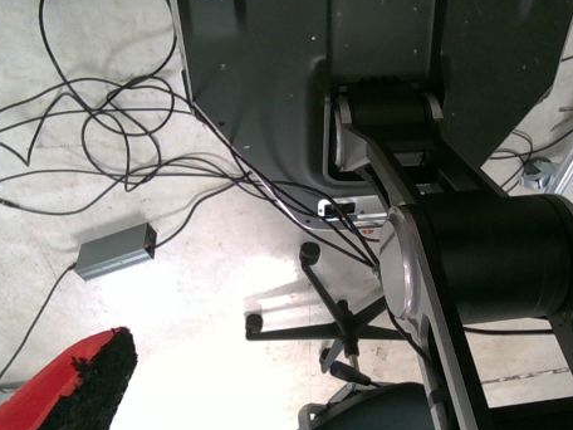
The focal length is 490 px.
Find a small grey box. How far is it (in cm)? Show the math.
Location: (113, 250)
Opposite edges: (74, 265), (156, 238)
Apparent size = √((156 − 74)² + (265 − 238)²) = 86 px
Physical size ≈ 23.1 cm
Distance from the camera = focal length × physical size ÷ apparent size = 490 × 23.1 ÷ 86 = 131.6 cm
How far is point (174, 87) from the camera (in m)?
1.061
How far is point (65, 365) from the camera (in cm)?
8.0
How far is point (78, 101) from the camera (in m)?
1.046
